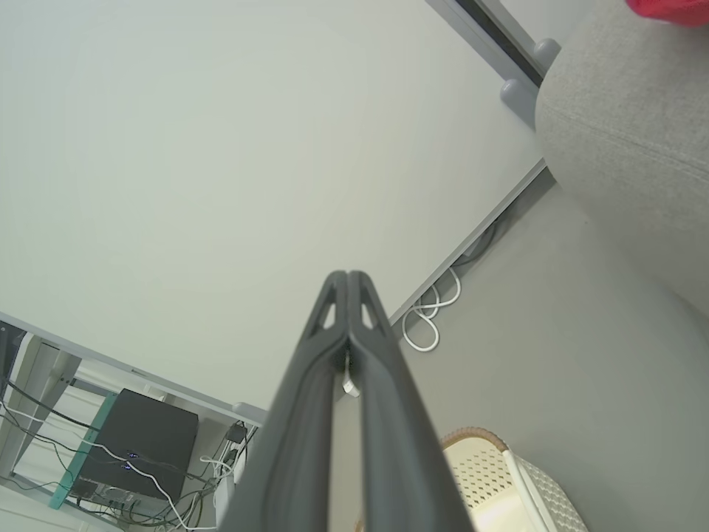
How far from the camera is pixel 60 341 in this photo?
2.583ft

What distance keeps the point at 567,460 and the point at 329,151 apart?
23.42 inches

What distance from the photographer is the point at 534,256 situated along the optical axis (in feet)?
2.280

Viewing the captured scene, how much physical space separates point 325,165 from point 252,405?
67.0cm

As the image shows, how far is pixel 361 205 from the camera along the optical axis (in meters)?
0.699

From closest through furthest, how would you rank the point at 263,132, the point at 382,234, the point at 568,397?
1. the point at 568,397
2. the point at 263,132
3. the point at 382,234

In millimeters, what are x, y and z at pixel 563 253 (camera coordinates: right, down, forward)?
(372, -22, 644)

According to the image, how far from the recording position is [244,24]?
20.85 inches

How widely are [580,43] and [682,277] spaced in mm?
219

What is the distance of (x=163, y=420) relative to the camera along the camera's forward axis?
2.026 meters

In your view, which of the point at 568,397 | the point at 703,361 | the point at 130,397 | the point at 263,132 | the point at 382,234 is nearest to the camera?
the point at 703,361

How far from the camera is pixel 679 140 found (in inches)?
8.07

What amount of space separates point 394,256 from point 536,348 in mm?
316

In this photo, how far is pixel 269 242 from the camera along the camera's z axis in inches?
28.36

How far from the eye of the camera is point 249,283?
763 mm

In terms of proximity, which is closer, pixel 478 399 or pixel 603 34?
pixel 603 34

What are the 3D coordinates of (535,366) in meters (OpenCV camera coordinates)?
(0.292, 0.164, 0.586)

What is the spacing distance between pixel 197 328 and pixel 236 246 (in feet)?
0.770

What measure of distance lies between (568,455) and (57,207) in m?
0.919

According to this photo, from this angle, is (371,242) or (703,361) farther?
(371,242)

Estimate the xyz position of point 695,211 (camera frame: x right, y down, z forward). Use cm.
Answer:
(19.5, -3.1, 20.2)

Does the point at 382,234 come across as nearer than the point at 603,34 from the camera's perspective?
No

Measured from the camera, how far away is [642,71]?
238 mm
